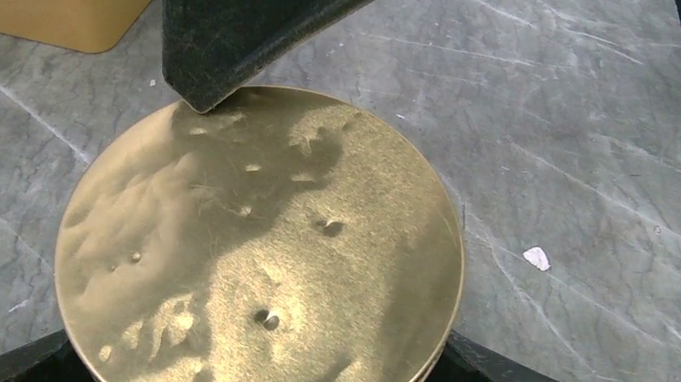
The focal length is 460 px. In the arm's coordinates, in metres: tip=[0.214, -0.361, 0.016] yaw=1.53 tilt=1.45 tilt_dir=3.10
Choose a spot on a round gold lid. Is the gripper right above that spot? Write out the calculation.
Round gold lid: pixel (261, 249)
Going straight down, the gripper lands at: (270, 306)
Error right in the image ≈ -0.001 m
Error up in the image ≈ -0.018 m, after correcting for the viewing angle (in raw pixels, the point is above the landing spot)
Image right, in the arm's axes = (cos(yaw), sin(yaw)) = (cos(1.53), sin(1.53)) = (0.041, 0.999)
Image up, in the arm's axes = (-sin(yaw), cos(yaw)) = (-0.999, 0.041)
Move = error right · image right + error up · image up = -0.001 · (0.041, 0.999) + (-0.018) · (-0.999, 0.041) = (0.018, -0.002) m
Target = tip + move = (0.214, -0.361) + (0.018, -0.002) = (0.232, -0.363) m
Length of the move = √(0.018² + (-0.002)²) = 0.018 m
Lined up (within 0.02 m)? 0.018 < 0.02, so yes
